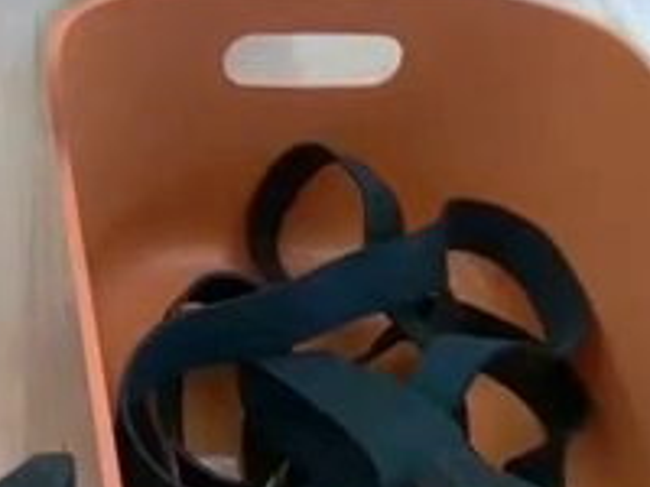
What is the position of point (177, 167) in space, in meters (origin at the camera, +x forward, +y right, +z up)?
(0.284, -0.040, 0.020)

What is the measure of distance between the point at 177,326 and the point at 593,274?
10.9 centimetres

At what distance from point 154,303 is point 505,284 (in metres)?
0.097

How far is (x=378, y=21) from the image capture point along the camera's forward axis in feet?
0.919

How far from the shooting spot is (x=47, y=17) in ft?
1.253

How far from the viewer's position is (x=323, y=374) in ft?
0.747

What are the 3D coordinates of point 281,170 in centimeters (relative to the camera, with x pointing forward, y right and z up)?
(29.5, -1.3, 2.0)

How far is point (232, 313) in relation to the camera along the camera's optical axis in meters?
0.238

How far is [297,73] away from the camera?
0.306 meters

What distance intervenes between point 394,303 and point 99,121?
0.275 feet

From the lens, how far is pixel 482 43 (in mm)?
290

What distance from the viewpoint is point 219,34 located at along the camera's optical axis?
0.266 m

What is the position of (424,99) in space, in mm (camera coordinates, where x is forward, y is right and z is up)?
(296, 25, 38)

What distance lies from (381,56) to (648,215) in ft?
0.271

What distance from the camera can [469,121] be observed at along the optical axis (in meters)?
0.299

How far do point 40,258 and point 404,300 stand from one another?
10.3cm

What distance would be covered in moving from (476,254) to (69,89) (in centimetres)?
12.3

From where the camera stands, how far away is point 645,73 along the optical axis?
0.894 feet
